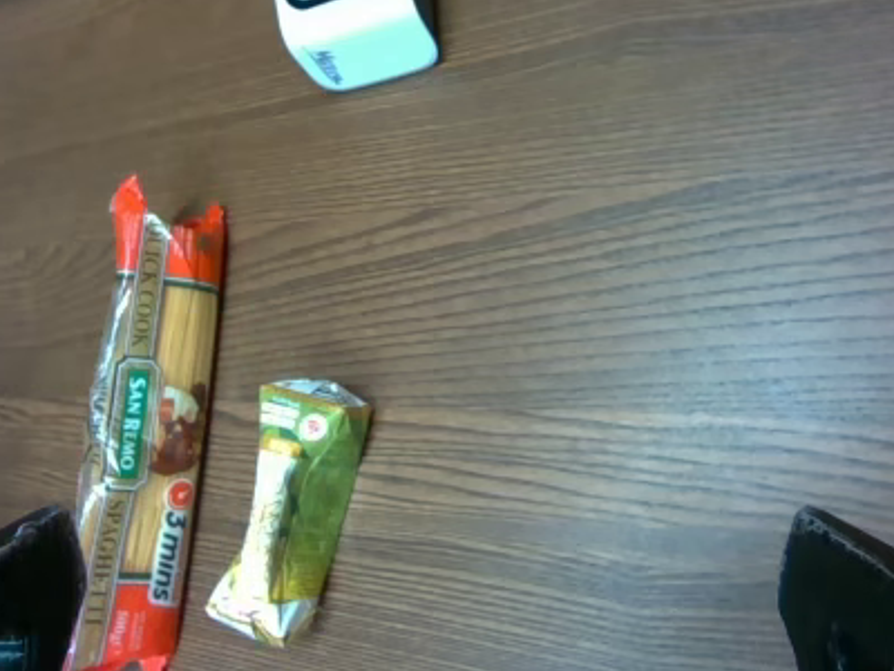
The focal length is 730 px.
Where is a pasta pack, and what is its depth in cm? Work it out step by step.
Location: (157, 343)
Endpoints: (88, 430), (201, 443)
Size in pixels = sqrt((201 - 88)^2 + (443 - 430)^2) = 114 px
Physical size ≈ 6.7 cm
Depth = focal length * physical size / size in pixels = 730 * 6.7 / 114 = 42.9 cm
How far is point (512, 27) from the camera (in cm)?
45.1
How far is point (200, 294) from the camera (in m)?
0.471
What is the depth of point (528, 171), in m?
0.423
